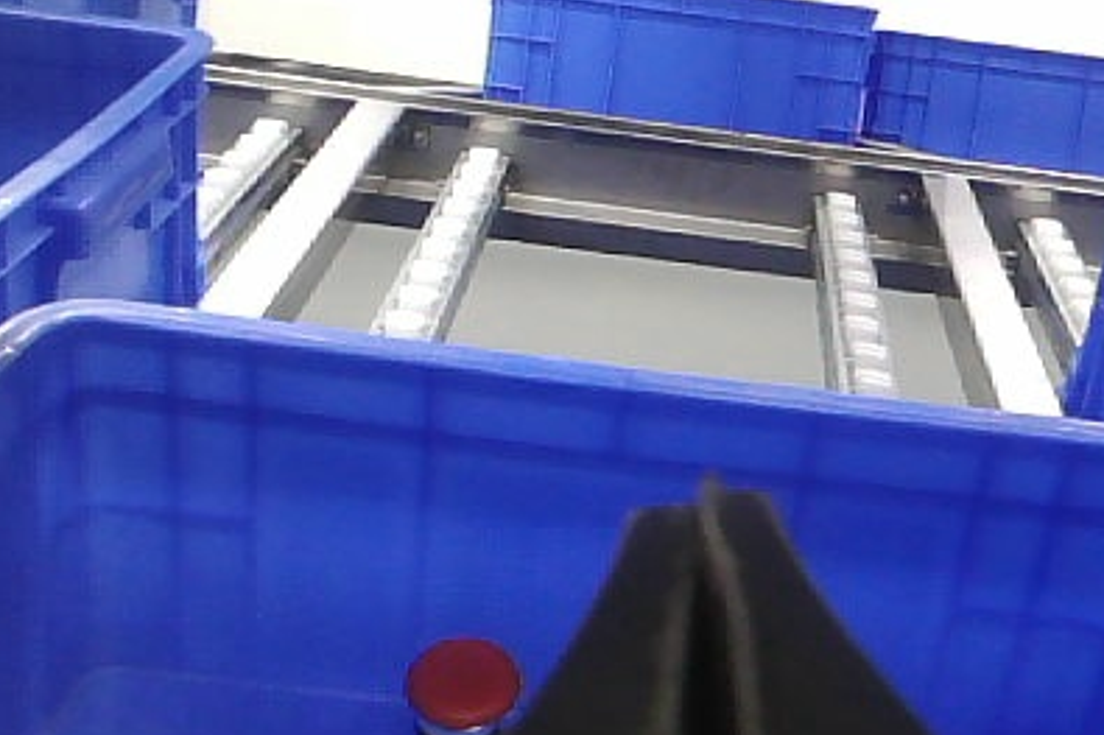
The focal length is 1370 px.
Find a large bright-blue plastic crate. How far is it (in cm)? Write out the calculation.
Location: (585, 43)
Edges: (493, 30), (865, 78)
Span in the image = √((865 − 493)² + (78 − 30)²) = 375 px
True span ≈ 41.7 cm
Distance from the camera = focal length × true span ÷ span in the image = 1370 × 41.7 ÷ 375 = 152.3 cm
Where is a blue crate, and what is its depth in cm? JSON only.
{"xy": [965, 99], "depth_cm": 188.1}
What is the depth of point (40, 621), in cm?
50.8
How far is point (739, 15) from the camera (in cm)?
152.2
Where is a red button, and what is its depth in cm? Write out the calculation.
Location: (462, 680)
Edges: (406, 683), (521, 683)
Span in the image = 521 − 406 = 115 px
True span ≈ 3.8 cm
Distance from the camera = focal length × true span ÷ span in the image = 1370 × 3.8 ÷ 115 = 45.3 cm
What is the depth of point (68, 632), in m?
0.527
